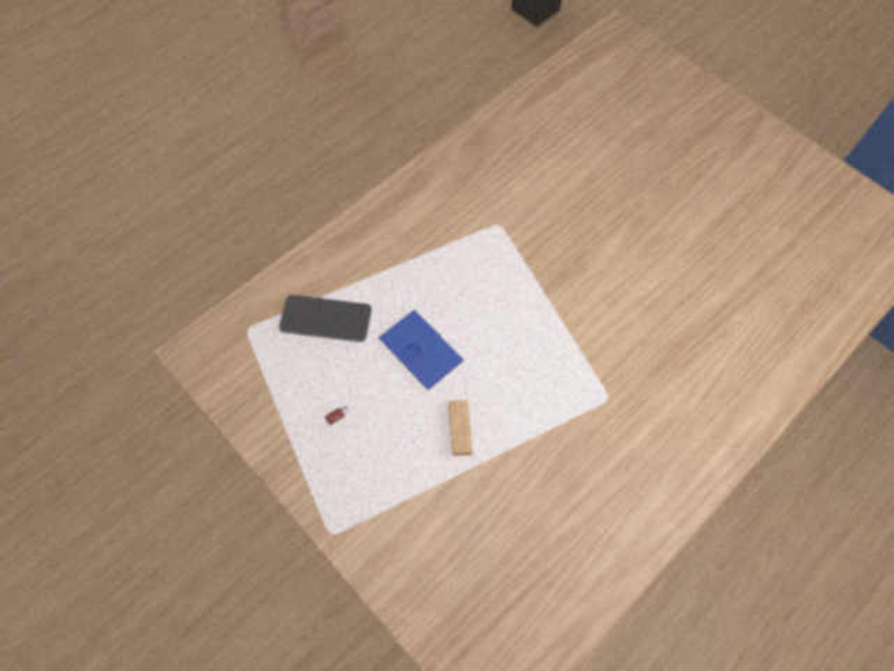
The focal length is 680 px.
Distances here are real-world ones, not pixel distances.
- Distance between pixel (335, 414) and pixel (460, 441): 20.9 cm
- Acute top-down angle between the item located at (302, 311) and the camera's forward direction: 83 degrees
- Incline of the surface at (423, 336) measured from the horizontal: 0 degrees
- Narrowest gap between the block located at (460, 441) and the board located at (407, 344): 4.1 cm
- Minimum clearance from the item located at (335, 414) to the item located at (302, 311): 11.5 cm
